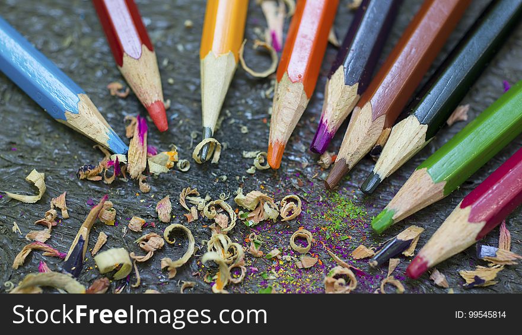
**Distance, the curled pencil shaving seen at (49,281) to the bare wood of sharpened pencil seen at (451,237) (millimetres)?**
About 70 millimetres.

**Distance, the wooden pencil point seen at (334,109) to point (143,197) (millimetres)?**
About 40 millimetres.

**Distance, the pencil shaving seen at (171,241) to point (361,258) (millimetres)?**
About 35 millimetres.

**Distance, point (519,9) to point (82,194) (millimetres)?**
About 92 millimetres.

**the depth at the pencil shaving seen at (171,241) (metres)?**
About 0.135 metres.

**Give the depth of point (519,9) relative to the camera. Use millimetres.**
About 145 millimetres.

